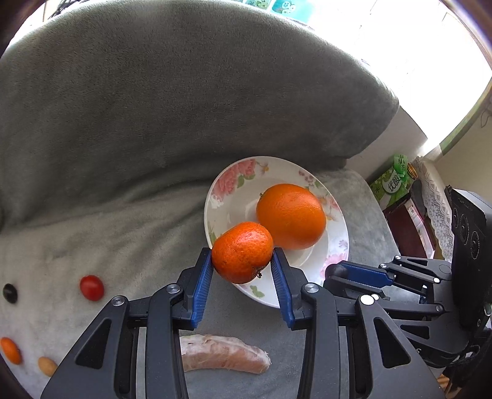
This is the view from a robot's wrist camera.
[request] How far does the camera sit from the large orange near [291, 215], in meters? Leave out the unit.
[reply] 0.168
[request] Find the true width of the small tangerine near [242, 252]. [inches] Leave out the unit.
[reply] 1.6
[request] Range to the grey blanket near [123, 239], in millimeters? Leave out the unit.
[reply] 158
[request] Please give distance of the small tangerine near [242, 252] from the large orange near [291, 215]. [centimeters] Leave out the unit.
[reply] 8.3
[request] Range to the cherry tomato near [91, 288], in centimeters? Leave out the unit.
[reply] 11.3
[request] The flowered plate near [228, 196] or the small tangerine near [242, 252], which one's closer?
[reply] small tangerine
